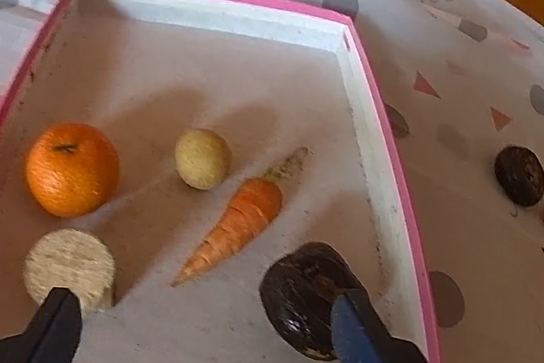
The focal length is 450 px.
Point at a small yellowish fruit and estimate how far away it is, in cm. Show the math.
Position in the image: (202, 152)
Edge pixels: (202, 128), (202, 189)
Span in the image = 189 - 128 = 61 px
Real span ≈ 2.7 cm
Distance from the camera = focal length × real span / span in the image = 450 × 2.7 / 61 = 19.9 cm
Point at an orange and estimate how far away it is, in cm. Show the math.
Position in the image: (72, 162)
Edge pixels: (71, 123), (71, 217)
Span in the image = 217 - 123 = 94 px
Real span ≈ 3.8 cm
Distance from the camera = focal length × real span / span in the image = 450 × 3.8 / 94 = 18.2 cm
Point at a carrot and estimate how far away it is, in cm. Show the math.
Position in the image: (254, 205)
Edge pixels: (202, 272), (272, 182)
Span in the image = √((272 - 202)² + (272 - 182)²) = 114 px
Real span ≈ 4.9 cm
Distance from the camera = focal length × real span / span in the image = 450 × 4.9 / 114 = 19.3 cm
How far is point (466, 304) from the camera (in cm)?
19.8
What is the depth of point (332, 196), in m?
0.220
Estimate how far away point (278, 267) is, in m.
0.168
